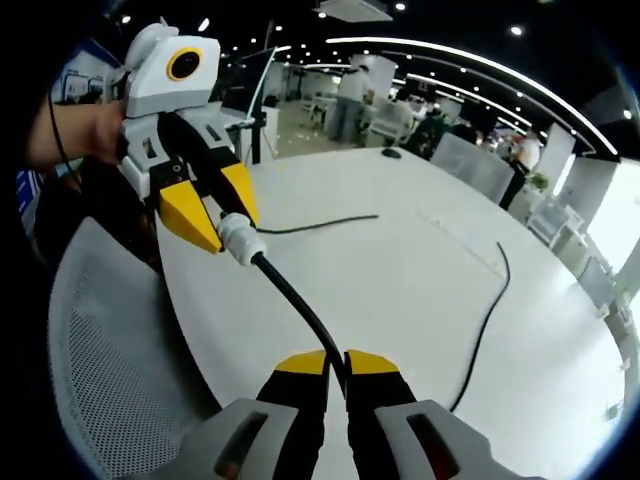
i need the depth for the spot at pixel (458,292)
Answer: 34.3 centimeters.
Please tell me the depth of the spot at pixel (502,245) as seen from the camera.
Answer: 51.2 centimeters.
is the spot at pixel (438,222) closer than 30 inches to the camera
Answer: Yes.
